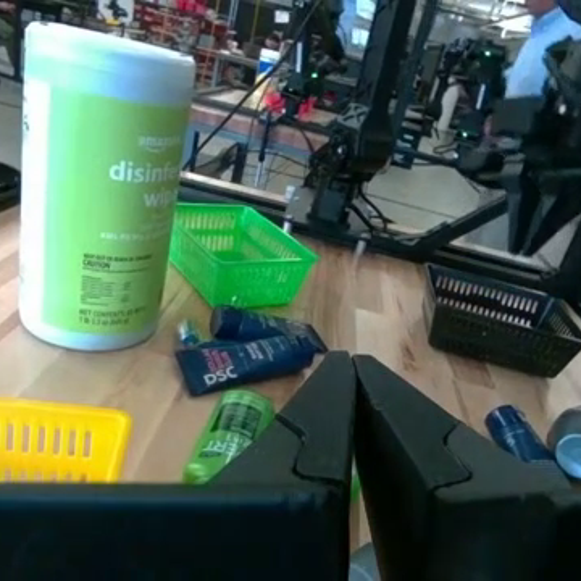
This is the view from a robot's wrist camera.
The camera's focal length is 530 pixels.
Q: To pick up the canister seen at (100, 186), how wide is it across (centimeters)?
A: About 10.2 centimeters, judging by the image.
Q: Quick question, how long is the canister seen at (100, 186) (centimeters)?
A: Estimated 21.9 centimeters.
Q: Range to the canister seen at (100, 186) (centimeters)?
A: Looks like 33.8 centimeters.
